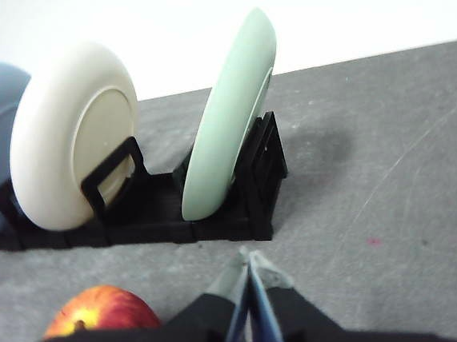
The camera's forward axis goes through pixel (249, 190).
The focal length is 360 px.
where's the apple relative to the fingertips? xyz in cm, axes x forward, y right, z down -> (9.0, -9.0, 4.6)
